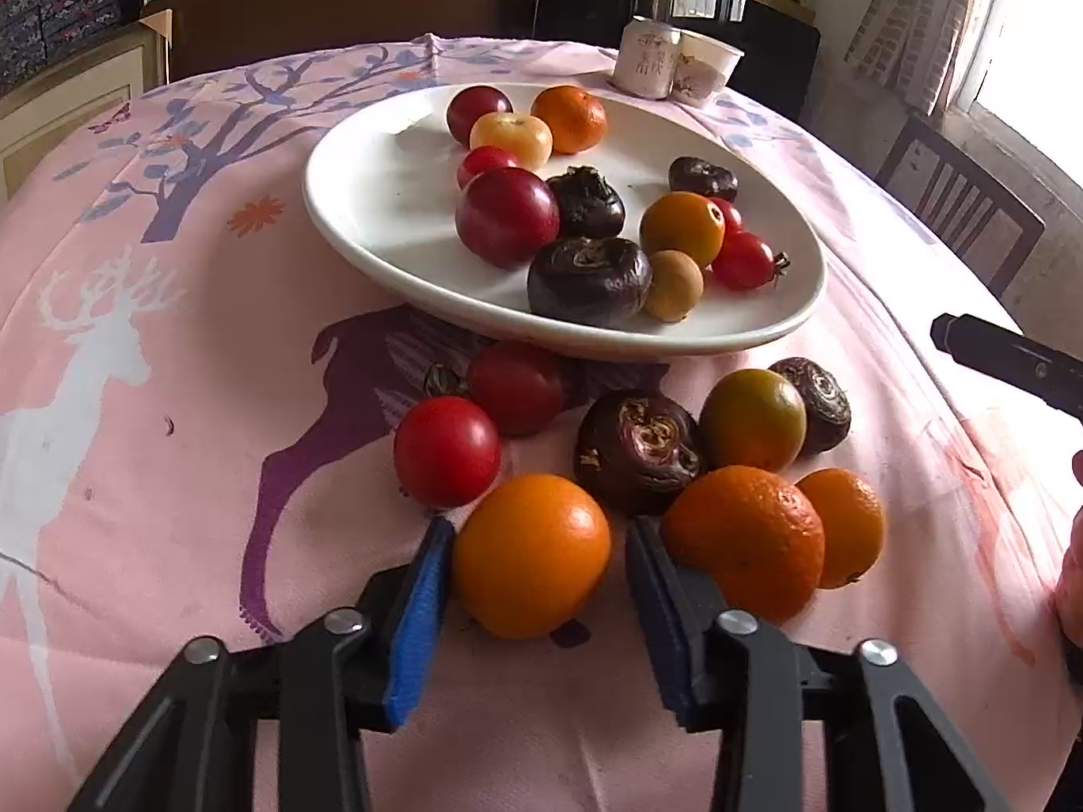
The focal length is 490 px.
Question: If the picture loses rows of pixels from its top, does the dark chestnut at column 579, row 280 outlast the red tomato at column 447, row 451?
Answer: no

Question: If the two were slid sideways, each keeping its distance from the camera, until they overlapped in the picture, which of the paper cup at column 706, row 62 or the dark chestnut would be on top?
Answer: the dark chestnut

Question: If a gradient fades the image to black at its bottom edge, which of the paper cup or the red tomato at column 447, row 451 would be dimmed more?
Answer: the red tomato

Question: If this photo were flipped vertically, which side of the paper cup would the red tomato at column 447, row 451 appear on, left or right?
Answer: left

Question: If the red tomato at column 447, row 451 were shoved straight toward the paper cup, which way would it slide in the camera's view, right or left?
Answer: right

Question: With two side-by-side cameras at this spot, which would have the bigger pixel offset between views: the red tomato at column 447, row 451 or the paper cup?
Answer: the red tomato

